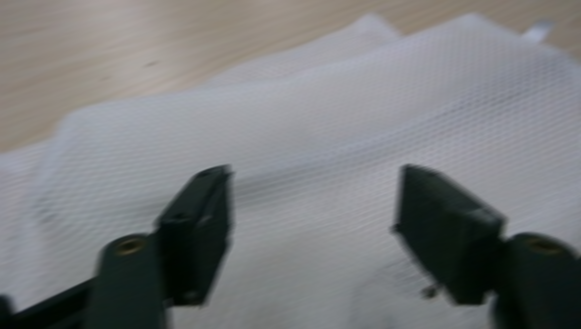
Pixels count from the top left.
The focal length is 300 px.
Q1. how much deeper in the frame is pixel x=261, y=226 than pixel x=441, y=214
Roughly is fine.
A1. 8 cm

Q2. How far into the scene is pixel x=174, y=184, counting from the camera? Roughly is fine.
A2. 17 cm

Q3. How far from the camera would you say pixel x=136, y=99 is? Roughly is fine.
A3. 20 cm

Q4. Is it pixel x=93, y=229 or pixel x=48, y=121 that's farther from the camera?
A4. Pixel x=48, y=121

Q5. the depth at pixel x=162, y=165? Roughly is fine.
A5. 17 cm

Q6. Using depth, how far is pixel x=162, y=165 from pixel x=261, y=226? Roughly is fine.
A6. 7 cm

